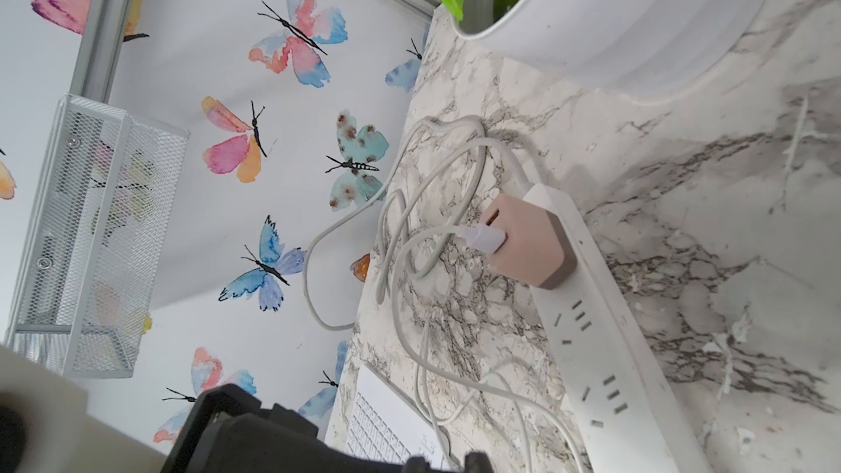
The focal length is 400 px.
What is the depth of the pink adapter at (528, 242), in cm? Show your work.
True size: about 4.3 cm
Edge pixels: (513, 279), (542, 208)
Size in the image = sqrt((542 - 513)^2 + (279 - 208)^2) = 77 px
Distance from the camera = focal length * true size / size in the image = 400 * 4.3 / 77 = 22.3 cm
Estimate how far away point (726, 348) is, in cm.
17.3
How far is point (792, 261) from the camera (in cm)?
16.0
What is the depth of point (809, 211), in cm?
15.8
